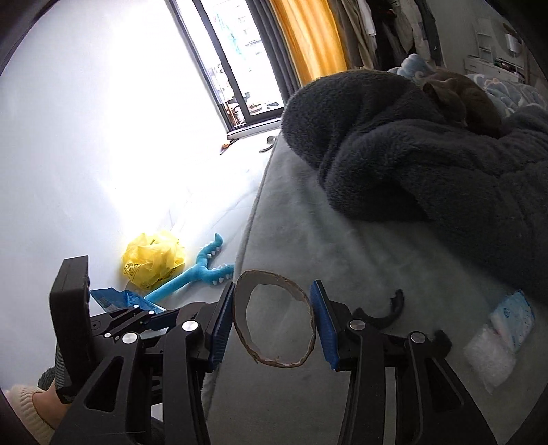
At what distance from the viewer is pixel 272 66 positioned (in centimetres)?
132.9

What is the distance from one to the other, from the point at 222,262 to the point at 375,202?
782 mm

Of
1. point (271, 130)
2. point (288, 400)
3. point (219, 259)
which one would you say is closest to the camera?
point (288, 400)

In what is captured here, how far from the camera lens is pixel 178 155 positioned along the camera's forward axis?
4.495ft

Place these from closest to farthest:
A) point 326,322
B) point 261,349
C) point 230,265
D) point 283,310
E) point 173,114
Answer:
point 326,322
point 261,349
point 283,310
point 230,265
point 173,114

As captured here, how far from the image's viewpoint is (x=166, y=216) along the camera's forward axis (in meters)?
1.22

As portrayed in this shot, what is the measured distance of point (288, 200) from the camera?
1.061ft

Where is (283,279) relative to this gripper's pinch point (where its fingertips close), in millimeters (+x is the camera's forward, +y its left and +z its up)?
(4, -5, 5)

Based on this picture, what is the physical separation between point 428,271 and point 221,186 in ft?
4.51

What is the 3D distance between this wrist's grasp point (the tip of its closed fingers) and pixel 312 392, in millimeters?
98

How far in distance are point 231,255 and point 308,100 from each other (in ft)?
2.51

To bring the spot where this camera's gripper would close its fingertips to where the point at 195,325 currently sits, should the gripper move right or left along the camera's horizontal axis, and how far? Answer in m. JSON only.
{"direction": "left", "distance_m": 0.032}

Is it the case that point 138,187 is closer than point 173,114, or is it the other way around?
point 138,187

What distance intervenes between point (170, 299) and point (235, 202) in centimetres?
65.1

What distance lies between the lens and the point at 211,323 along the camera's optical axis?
0.08m

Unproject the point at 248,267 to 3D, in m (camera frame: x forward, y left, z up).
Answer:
(0.262, 0.031, -0.046)

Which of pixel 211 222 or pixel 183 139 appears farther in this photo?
pixel 183 139

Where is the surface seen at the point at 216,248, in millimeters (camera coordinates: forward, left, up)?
(954, 264, -83)

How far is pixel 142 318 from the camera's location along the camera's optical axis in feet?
0.59

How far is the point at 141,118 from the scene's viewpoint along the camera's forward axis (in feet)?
3.32

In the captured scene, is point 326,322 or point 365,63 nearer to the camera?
point 326,322

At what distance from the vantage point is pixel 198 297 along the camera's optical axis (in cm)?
80.6

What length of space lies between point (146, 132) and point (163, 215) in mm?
558

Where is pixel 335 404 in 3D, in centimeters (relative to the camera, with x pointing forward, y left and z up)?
(11.8, -4.8, -13.6)

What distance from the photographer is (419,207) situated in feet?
0.68

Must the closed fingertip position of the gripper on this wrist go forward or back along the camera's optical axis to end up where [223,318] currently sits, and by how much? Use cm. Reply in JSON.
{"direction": "back", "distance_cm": 4.4}

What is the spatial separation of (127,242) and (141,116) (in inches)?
31.61
